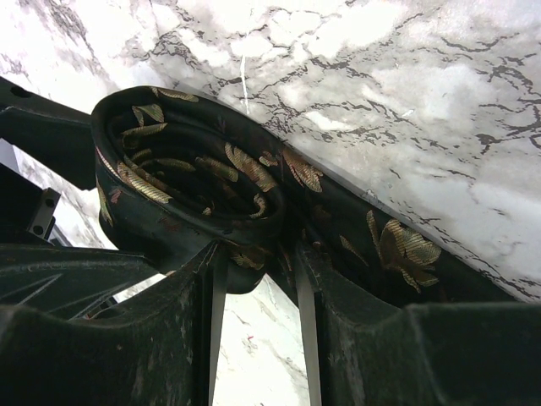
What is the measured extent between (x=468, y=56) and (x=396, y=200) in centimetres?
5.0

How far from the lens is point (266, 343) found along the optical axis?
0.204 metres

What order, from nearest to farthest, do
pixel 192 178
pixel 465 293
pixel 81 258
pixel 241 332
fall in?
pixel 465 293 < pixel 81 258 < pixel 192 178 < pixel 241 332

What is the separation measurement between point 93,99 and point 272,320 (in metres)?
0.227

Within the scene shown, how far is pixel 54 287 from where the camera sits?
0.447 feet

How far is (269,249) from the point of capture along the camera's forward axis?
0.147 metres

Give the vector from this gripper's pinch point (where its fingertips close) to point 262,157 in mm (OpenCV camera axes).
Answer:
(1, -41, 0)

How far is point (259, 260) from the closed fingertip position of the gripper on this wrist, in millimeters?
6

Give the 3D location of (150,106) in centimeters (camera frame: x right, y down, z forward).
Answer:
(-5.8, -4.7, 15.6)

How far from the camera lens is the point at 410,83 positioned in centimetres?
10.4

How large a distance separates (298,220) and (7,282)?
0.118 metres

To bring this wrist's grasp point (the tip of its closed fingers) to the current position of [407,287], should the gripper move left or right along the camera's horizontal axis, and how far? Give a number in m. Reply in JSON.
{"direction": "right", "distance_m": 0.054}

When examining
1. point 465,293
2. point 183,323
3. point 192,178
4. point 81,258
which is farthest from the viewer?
point 192,178

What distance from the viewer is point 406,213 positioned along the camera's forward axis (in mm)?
118

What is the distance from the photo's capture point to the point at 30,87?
0.383 metres

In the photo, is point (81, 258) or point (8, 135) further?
point (8, 135)

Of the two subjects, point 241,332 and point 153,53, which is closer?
point 153,53

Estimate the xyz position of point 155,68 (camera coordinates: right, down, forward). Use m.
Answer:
(-0.071, -0.082, 0.197)

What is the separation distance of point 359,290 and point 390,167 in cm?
5.0

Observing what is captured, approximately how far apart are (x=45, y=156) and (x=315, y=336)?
18.9cm

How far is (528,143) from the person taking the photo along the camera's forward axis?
88 millimetres

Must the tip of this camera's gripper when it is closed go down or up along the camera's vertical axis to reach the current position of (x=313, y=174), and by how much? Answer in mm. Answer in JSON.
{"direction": "up", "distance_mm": 32}

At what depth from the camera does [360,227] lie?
0.411ft

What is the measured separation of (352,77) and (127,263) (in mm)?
113

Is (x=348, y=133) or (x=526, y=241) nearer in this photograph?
(x=526, y=241)

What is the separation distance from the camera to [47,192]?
0.670 ft

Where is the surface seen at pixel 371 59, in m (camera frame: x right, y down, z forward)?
(0.033, -0.048, 0.110)
